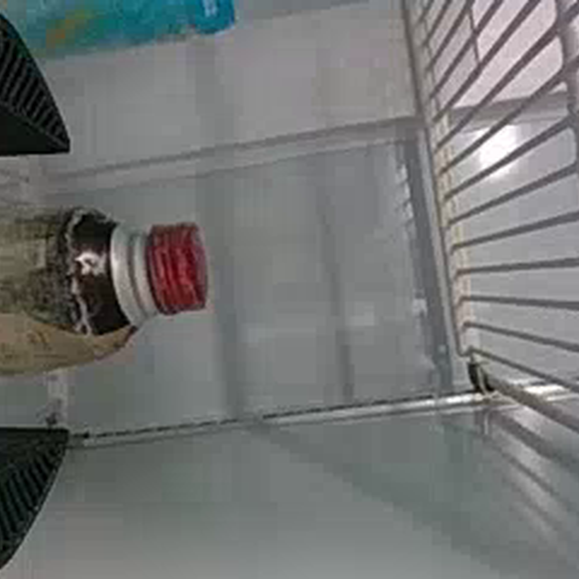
1. Along its longest axis, how long is the red cap located at 179,281? (in centimetres) Round it.
3 cm.
2. Width across the red cap located at 179,281, please. (in centimetres) Round it.
2 cm.
